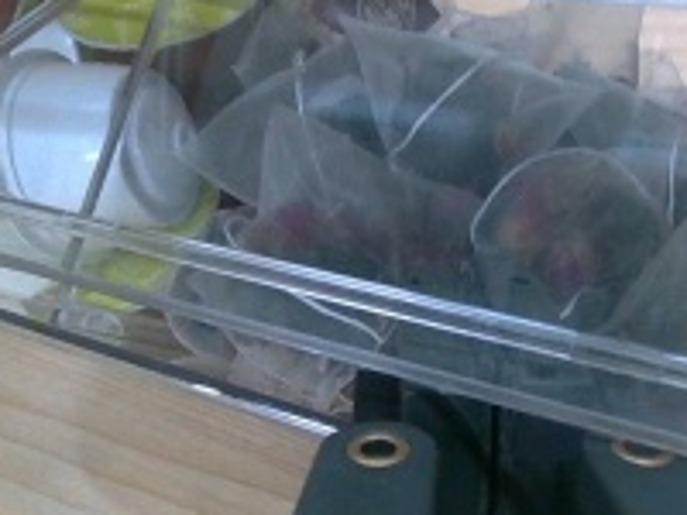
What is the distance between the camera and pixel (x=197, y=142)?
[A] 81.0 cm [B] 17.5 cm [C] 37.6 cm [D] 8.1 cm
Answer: [B] 17.5 cm
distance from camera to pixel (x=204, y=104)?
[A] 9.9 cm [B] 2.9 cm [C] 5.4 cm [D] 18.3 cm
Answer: [D] 18.3 cm
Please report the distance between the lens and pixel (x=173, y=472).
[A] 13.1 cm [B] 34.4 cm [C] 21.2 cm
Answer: [C] 21.2 cm
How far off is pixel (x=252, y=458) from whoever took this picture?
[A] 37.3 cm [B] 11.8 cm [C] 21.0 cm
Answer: [C] 21.0 cm
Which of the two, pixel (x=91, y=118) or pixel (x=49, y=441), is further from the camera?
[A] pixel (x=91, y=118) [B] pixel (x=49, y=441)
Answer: [B] pixel (x=49, y=441)
